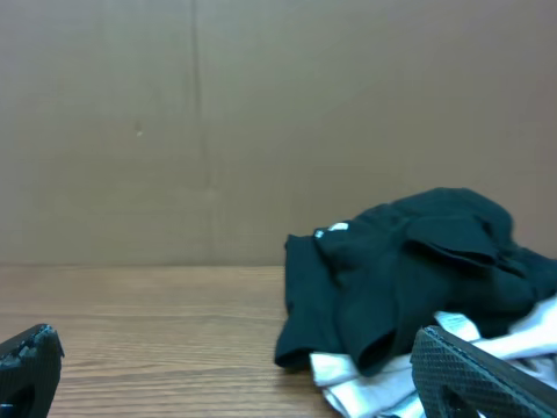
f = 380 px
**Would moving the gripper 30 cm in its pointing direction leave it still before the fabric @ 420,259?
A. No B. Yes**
A. No

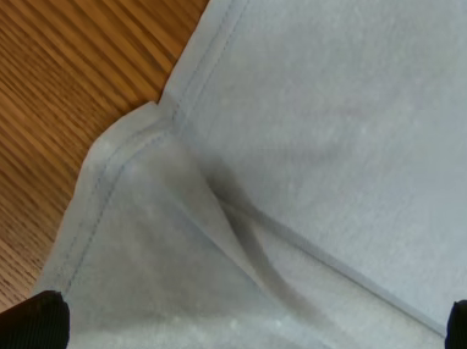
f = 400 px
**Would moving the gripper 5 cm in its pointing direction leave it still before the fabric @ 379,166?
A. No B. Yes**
B. Yes

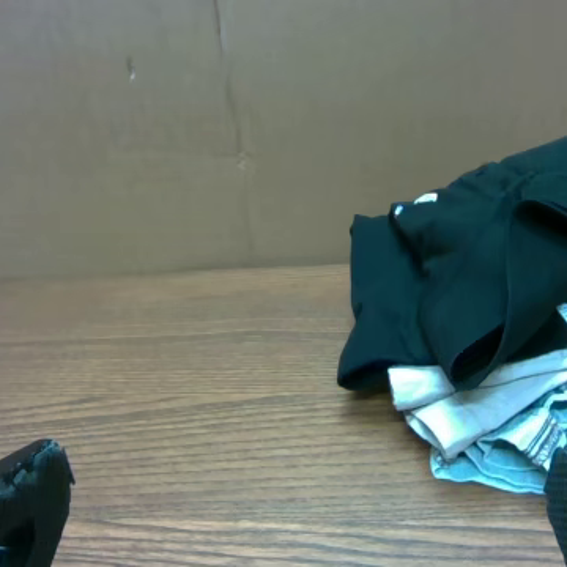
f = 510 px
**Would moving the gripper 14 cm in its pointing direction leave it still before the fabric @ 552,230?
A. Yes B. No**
A. Yes

